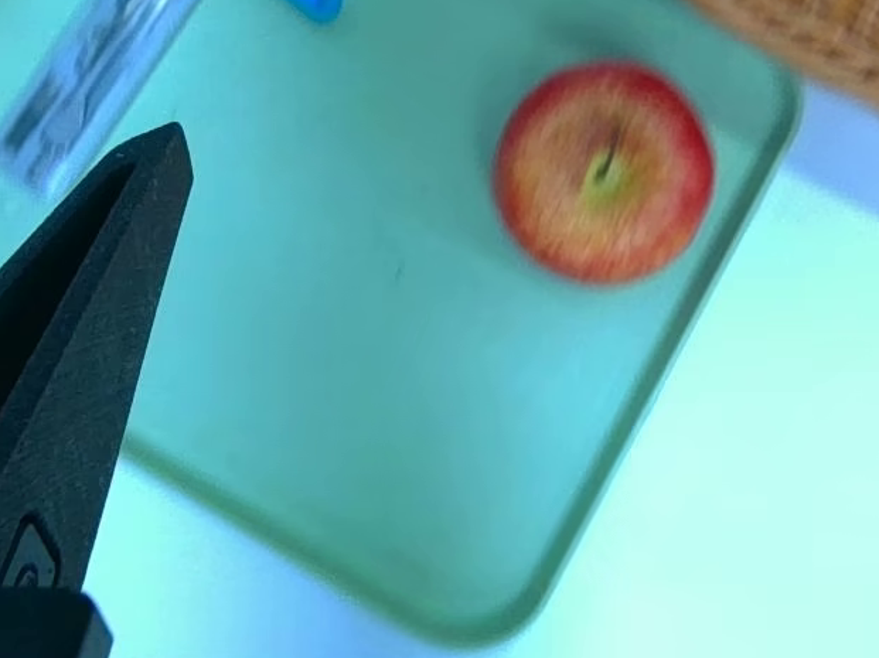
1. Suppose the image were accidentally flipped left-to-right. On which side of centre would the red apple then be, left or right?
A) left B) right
A) left
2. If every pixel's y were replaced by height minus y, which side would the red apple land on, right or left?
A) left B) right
B) right
